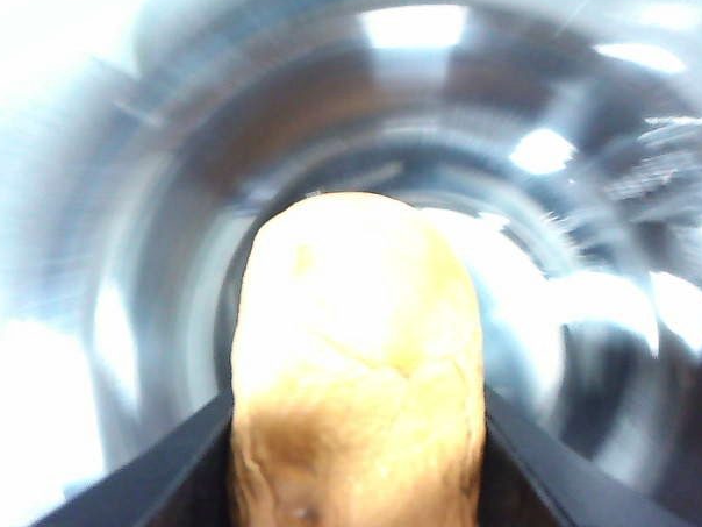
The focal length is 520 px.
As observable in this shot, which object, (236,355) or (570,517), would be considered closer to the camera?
(570,517)

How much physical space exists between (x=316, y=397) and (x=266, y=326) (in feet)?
0.051

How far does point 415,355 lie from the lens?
0.270 feet

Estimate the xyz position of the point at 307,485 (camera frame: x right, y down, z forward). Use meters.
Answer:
(-0.007, 0.034, 0.080)

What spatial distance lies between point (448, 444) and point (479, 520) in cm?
3.2

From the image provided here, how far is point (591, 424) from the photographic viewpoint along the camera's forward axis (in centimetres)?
21.9

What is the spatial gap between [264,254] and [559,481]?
6.2 cm

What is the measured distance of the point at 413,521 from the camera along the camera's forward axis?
79 mm

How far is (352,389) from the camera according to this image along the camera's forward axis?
8.0 cm

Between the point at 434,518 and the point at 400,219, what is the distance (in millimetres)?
49

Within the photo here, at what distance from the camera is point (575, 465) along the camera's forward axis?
0.084 meters

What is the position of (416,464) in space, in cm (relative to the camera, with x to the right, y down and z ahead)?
(1.0, 3.0, 8.0)

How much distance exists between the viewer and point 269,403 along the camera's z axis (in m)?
0.084

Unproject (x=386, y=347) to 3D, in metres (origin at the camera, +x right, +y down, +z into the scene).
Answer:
(0.006, 0.013, 0.081)

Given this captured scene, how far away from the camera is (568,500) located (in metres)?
0.074

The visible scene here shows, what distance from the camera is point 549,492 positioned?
76mm

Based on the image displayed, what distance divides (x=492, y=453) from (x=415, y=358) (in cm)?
2.7

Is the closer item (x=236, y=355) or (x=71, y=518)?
(x=71, y=518)

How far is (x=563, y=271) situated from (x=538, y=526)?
0.571 ft

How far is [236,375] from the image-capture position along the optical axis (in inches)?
3.67
